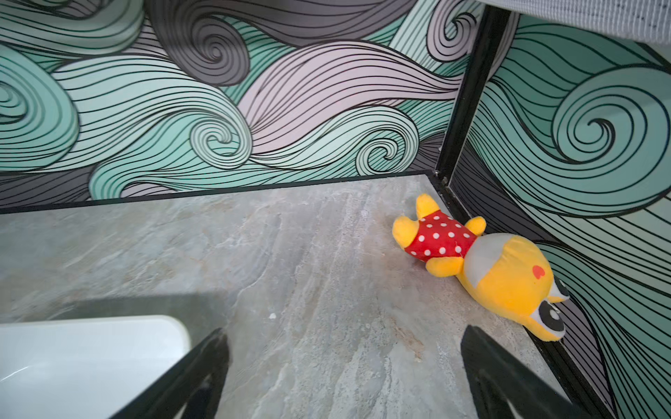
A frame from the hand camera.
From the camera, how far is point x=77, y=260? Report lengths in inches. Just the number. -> 13.7
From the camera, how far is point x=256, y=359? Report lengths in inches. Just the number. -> 10.6
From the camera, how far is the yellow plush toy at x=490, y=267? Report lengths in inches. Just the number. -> 11.0
